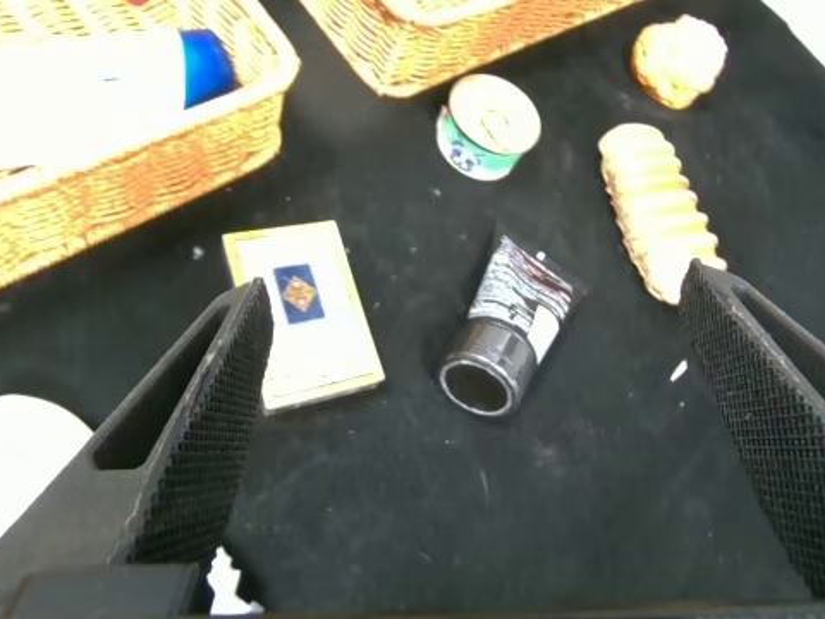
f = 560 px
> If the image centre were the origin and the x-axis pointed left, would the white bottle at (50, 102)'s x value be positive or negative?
positive
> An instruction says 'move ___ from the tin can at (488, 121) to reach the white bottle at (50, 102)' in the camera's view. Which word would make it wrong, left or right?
right
